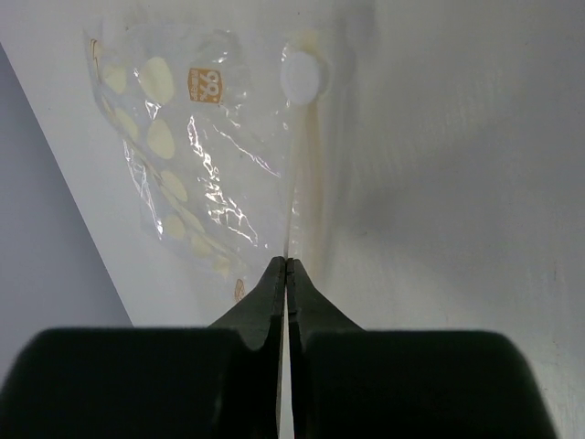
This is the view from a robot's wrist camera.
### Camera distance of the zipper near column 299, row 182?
0.162 m

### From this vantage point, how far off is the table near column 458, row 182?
0.116 m

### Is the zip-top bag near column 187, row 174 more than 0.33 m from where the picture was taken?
no

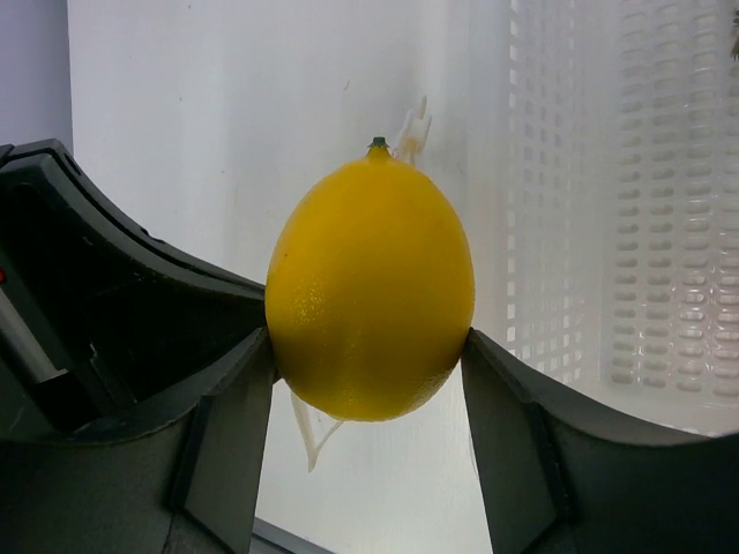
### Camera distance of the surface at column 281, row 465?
0.419 m

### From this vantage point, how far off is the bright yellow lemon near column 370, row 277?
0.120 m

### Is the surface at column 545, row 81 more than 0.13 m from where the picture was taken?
yes

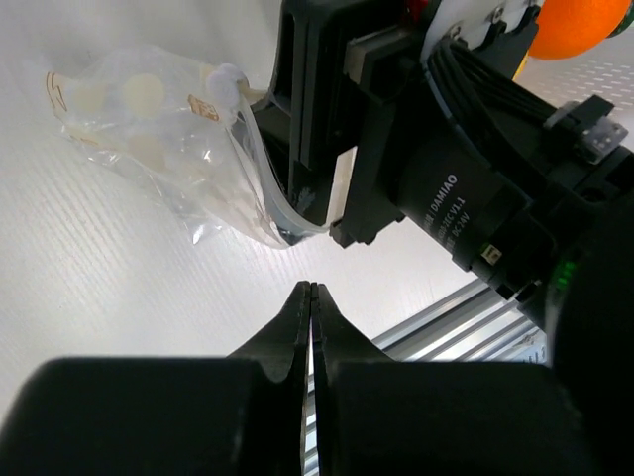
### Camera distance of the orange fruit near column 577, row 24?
0.261 m

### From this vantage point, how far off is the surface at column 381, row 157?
0.122 m

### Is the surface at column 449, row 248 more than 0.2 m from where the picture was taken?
no

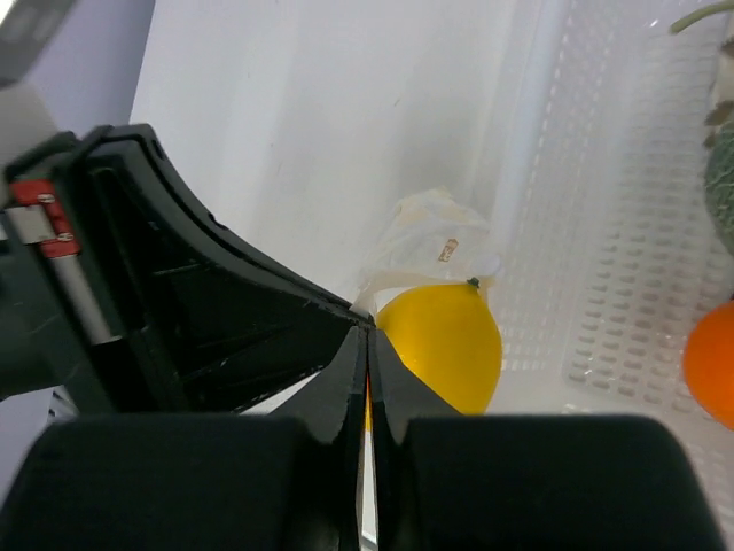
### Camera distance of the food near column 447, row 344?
0.188 m

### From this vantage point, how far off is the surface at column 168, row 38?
0.636 m

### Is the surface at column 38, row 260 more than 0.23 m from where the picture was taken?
no

